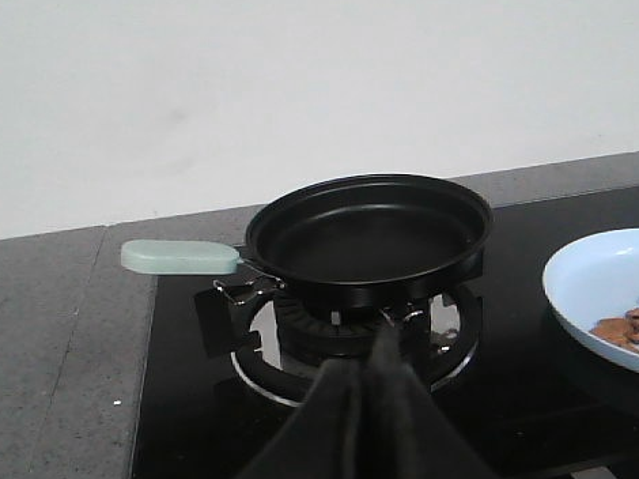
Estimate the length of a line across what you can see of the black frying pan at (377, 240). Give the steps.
Actual size ~ 22.0 cm
Edge pixels: (130, 267), (489, 227)
Size in pixels = sqrt((489 - 130)**2 + (267 - 227)**2) = 361 px
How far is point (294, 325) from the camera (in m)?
0.44
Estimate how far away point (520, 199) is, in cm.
68.5
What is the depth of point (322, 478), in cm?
7.7
